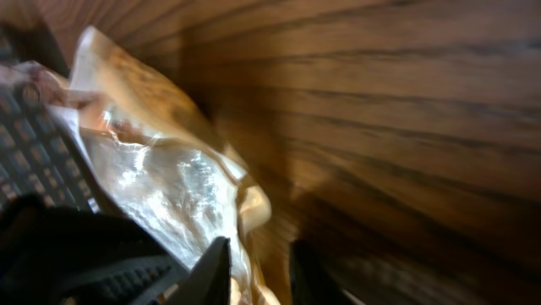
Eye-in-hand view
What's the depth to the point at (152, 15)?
Somewhere near 4.3 inches.
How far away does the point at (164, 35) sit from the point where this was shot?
I'd say 4.2 inches.
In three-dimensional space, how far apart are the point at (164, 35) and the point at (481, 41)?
Close to 4.1 inches.
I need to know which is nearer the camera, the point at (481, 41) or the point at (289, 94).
the point at (481, 41)
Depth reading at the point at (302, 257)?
It's about 3.1 inches away.
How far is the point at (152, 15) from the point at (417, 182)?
roughly 4.3 inches
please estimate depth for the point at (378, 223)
It's 2.6 inches away.
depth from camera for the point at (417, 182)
It's roughly 2.1 inches from the lens.
